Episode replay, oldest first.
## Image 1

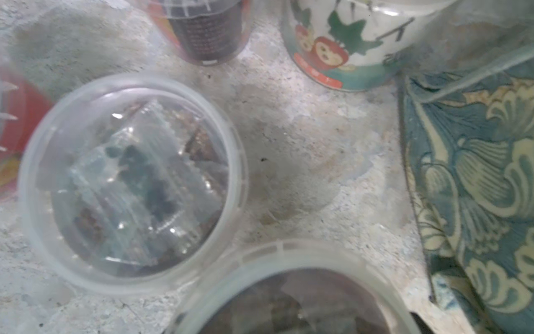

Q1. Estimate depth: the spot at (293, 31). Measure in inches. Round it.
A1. 6

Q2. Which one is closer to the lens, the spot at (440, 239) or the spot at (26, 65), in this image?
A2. spot at (440, 239)

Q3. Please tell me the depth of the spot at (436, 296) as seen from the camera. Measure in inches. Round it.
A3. 6

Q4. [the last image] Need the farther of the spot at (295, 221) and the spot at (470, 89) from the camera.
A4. spot at (295, 221)

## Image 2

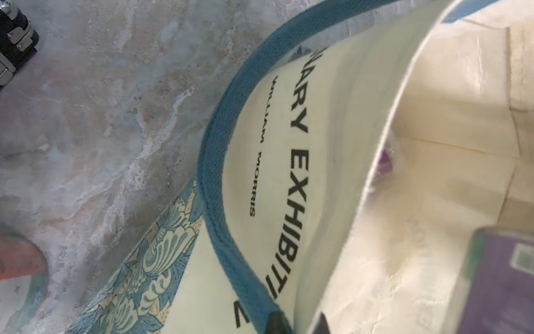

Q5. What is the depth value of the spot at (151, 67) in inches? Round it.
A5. 13

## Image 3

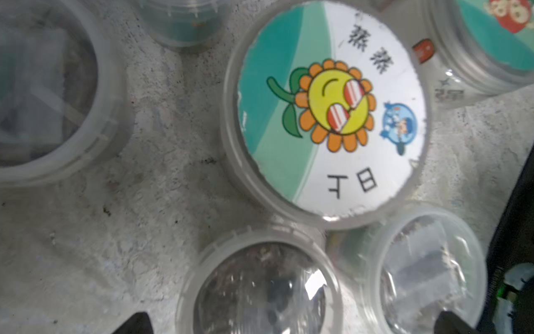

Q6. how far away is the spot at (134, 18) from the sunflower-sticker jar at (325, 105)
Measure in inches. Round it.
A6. 5

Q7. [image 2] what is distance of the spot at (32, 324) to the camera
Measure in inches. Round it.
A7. 10

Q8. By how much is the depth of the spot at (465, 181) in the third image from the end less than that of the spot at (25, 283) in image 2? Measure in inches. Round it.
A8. 4

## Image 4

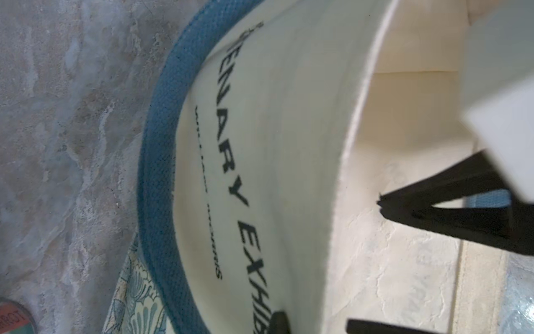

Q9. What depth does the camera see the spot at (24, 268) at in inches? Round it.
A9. 12

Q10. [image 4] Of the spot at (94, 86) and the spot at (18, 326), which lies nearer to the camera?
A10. spot at (18, 326)

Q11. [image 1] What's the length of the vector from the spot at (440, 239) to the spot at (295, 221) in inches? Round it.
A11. 3

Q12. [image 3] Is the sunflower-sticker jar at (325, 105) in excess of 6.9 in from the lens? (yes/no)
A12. No

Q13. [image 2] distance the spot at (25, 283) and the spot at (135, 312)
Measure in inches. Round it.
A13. 4

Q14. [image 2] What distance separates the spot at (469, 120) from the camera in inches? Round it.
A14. 8

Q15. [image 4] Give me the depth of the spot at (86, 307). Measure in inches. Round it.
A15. 11

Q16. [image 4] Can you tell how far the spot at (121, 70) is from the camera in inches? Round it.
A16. 13

